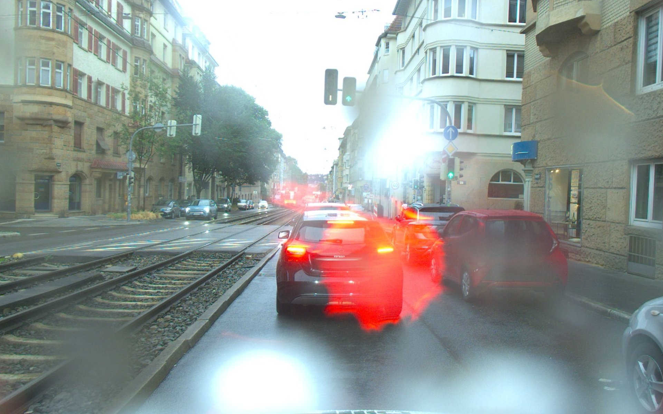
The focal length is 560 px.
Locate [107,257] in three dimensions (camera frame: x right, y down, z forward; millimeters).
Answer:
(-5682, 1215, 14201)

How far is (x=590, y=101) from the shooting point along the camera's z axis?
1436 centimetres

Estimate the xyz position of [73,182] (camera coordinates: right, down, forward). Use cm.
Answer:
(-1728, -158, 3749)

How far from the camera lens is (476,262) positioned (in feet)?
29.0

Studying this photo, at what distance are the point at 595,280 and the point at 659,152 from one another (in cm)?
297

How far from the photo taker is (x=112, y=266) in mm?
13616

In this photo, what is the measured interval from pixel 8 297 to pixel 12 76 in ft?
99.5

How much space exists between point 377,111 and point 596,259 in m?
48.1

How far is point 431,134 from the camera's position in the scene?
113 ft

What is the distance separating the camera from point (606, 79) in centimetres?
1364

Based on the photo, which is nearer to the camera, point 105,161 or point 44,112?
point 44,112

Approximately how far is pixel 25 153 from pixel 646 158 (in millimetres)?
33263

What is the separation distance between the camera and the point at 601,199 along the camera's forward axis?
13.7m

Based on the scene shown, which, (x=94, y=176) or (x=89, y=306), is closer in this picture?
(x=89, y=306)

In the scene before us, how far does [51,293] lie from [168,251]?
7.00 metres

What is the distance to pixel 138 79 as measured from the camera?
47.2 meters

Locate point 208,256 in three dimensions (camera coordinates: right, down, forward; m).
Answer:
(-3.60, 1.38, 16.33)

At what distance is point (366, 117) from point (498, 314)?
65367mm

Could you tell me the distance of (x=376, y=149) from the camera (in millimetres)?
59188

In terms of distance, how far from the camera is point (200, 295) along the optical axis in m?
9.64

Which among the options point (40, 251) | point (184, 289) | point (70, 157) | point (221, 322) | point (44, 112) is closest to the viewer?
point (221, 322)

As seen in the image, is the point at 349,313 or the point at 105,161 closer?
the point at 349,313

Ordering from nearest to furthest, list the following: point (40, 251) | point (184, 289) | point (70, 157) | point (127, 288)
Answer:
1. point (184, 289)
2. point (127, 288)
3. point (40, 251)
4. point (70, 157)
